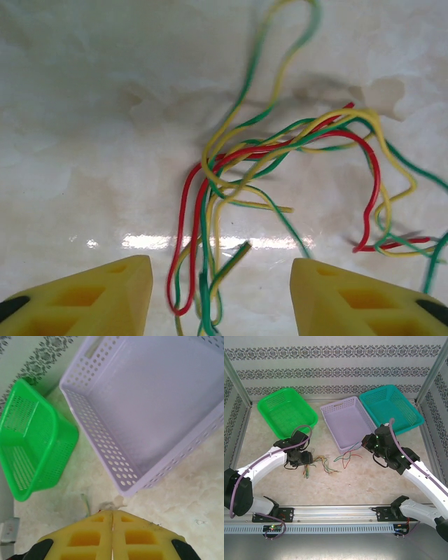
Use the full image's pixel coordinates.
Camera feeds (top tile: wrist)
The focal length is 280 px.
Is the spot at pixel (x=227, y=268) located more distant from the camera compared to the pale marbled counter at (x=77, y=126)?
Yes.
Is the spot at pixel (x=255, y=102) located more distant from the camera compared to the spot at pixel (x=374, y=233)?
No.
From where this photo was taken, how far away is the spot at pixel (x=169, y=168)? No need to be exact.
6 inches.
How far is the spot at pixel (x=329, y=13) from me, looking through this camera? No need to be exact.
6 inches.
